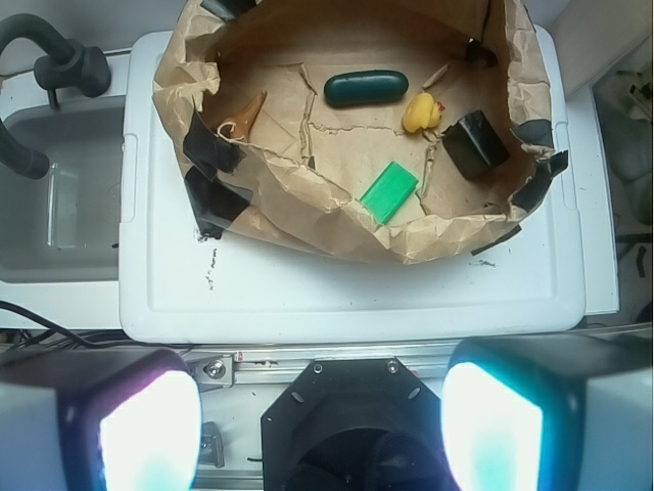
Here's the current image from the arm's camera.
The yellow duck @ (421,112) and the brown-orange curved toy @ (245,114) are 15 cm apart.
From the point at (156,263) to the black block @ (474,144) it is 29 cm.
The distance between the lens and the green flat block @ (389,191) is 29 cm.
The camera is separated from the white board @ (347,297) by 29 cm.
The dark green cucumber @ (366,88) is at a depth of 29 cm.
